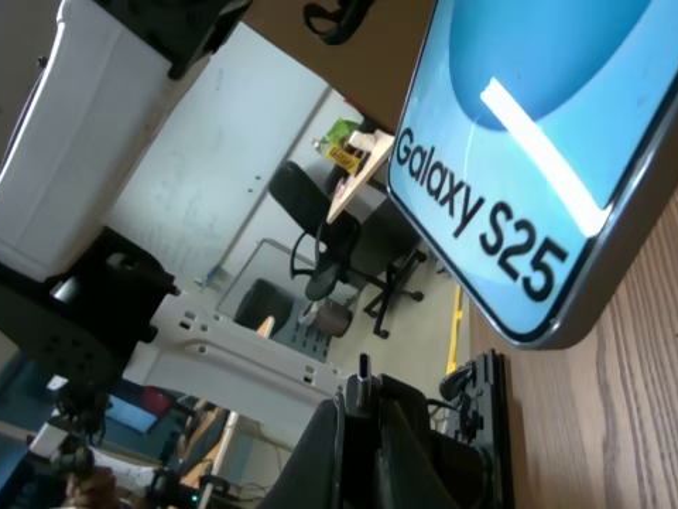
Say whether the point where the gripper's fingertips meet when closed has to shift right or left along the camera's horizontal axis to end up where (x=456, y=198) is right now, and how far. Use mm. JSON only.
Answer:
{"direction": "right", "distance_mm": 17}

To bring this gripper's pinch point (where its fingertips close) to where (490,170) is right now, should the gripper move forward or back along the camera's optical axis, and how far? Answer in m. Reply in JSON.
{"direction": "back", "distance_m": 0.022}

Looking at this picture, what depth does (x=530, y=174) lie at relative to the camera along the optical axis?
0.064 meters

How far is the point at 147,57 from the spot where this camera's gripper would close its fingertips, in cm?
20.1

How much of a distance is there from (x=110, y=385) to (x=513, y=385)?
38.8cm

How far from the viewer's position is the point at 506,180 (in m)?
0.069

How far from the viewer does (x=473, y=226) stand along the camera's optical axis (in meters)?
0.076

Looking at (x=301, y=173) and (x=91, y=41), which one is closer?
(x=91, y=41)

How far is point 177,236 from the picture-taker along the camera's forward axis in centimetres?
324.4

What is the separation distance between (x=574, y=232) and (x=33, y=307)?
33.0cm

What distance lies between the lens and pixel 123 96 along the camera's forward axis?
0.231 meters

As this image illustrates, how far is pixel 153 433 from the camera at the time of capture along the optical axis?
2.367m

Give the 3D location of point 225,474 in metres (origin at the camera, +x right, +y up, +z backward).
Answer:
(-0.330, -0.642, -1.352)

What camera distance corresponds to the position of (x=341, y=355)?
3.202 meters

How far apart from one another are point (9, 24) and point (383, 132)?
7.203 ft

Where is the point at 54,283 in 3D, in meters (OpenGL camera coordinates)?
(-0.188, -0.019, -0.311)

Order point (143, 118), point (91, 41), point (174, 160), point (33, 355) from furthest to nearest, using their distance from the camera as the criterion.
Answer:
point (174, 160), point (33, 355), point (143, 118), point (91, 41)

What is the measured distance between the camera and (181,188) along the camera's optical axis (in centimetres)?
299.9

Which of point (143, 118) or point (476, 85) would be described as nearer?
point (476, 85)

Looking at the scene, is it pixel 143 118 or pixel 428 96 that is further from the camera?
pixel 143 118

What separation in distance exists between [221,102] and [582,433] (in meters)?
2.598

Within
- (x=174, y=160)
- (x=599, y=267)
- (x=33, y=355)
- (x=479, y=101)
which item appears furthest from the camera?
(x=174, y=160)

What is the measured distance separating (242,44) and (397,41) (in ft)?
6.600

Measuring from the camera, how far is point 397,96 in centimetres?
71.4

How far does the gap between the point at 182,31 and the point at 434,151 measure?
0.167 meters

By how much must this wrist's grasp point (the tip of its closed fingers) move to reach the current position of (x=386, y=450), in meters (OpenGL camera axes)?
(0.003, 0.005, 0.025)

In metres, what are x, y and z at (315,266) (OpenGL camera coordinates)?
(-0.137, -0.073, -2.814)
